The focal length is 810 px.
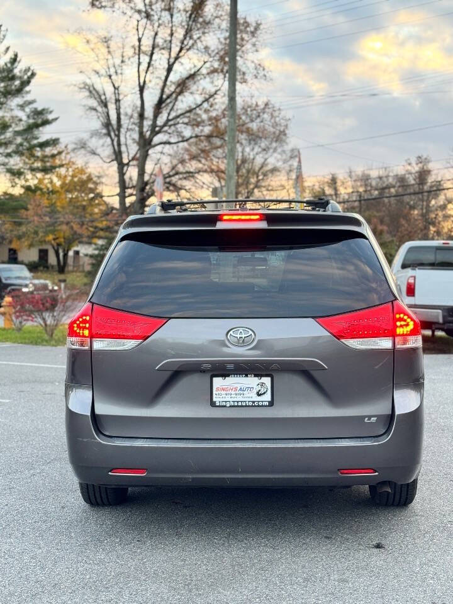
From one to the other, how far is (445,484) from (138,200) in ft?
129

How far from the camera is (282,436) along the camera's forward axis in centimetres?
423

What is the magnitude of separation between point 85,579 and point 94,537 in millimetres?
667

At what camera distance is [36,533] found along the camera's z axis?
15.4ft

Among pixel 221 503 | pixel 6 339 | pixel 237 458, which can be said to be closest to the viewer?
pixel 237 458

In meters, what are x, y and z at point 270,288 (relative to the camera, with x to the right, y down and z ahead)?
(0.24, -0.07, 4.36)

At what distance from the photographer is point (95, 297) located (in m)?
4.48

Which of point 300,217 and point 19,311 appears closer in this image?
point 300,217

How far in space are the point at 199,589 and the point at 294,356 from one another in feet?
4.08

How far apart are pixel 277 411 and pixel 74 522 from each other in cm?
157

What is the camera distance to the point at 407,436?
14.2 feet

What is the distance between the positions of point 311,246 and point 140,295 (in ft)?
3.18

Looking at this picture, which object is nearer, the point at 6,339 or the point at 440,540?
the point at 440,540

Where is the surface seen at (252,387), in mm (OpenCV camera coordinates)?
(137, 446, 4246)

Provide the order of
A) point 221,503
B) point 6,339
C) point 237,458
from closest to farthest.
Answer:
point 237,458
point 221,503
point 6,339

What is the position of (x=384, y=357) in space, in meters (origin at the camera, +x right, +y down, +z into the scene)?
(0.84, 0.30, 4.30)

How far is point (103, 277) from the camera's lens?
4.51 m

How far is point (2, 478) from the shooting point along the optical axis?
598cm

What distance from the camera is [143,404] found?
430cm

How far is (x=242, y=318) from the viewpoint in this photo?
14.0 ft

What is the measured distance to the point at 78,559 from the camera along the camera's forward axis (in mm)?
4254

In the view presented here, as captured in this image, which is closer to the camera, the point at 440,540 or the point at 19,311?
the point at 440,540

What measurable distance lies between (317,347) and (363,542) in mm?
1159
